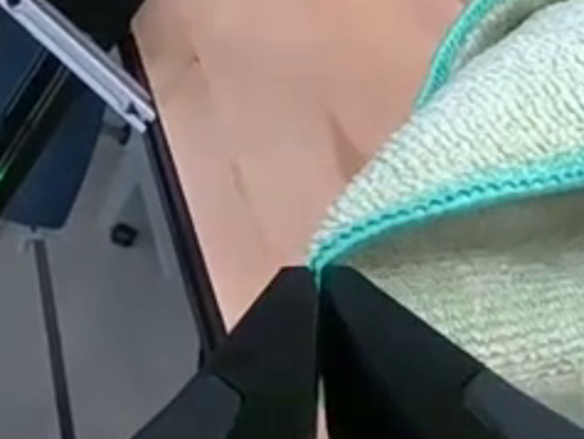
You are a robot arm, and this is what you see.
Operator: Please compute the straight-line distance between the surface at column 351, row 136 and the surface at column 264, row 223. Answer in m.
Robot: 0.072 m
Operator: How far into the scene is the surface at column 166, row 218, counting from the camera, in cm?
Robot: 52.0 cm
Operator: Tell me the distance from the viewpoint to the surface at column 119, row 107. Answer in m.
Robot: 0.566 m
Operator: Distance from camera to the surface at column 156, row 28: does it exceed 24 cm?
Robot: Yep
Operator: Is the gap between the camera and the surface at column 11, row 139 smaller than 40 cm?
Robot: Nope
